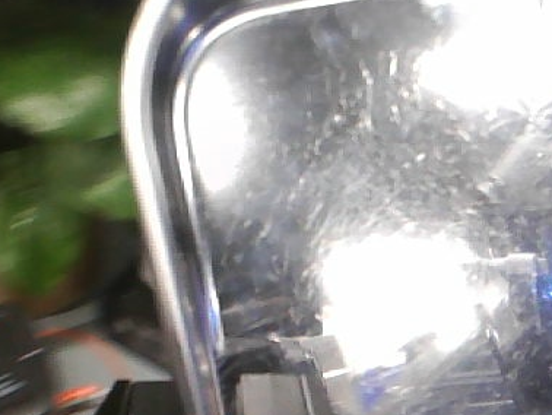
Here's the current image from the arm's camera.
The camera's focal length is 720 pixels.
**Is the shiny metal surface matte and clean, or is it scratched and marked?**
Scratched and marked

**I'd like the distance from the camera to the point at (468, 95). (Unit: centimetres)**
About 14.4 cm

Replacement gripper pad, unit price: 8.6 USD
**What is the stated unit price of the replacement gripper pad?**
8.6 USD

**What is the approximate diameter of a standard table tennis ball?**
A standard table tennis ball is approximately 40 millimetres in diameter.

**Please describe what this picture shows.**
The picture shows a blurry close-up of a shiny metal object with a raised, rounded rim and bright reflections, with green leaf-like shapes and some orange and grey items to the left.

